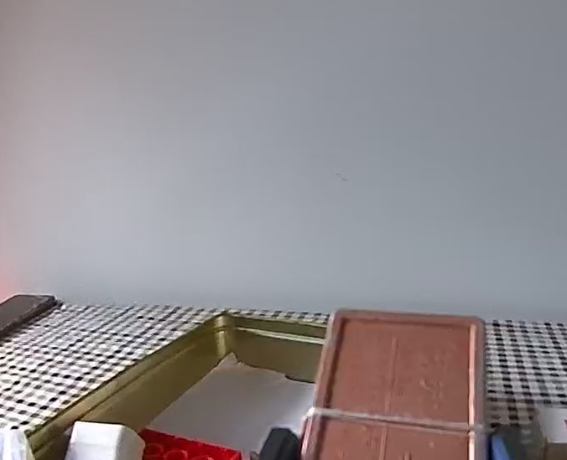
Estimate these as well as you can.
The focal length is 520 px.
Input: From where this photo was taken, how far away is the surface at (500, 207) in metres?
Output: 0.47 metres.
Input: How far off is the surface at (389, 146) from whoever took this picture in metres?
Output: 0.49 metres.
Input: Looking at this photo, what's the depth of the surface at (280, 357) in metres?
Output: 0.36 metres.
